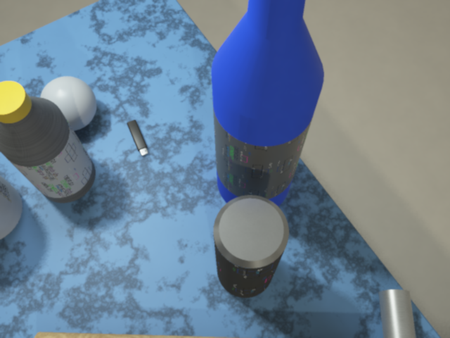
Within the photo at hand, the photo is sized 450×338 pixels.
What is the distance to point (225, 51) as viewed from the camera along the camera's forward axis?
29.3 cm

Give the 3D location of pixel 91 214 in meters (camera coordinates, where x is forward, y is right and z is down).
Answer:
(0.468, -0.135, 0.046)

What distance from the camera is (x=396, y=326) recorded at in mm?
399

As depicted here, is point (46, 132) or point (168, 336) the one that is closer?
point (46, 132)

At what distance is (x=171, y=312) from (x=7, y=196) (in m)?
0.187

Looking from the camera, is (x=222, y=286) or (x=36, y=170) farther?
(x=222, y=286)

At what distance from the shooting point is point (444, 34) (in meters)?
1.332

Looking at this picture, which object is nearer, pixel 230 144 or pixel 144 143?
pixel 230 144

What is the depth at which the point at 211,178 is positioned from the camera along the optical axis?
48.4 centimetres

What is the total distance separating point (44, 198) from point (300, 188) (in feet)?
0.861

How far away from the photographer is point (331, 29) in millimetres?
1342

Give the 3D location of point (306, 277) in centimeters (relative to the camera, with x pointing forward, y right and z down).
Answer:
(44.1, 7.7, 10.3)

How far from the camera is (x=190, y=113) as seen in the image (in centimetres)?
51.6

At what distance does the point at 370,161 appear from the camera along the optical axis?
1.168m

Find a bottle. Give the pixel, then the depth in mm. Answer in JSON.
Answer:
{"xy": [43, 145], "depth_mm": 379}

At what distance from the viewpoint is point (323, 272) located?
1.453ft

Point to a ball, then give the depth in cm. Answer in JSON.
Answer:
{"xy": [72, 100], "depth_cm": 46.3}

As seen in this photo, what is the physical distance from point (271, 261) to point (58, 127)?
0.683 feet

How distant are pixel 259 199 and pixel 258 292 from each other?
0.123 m
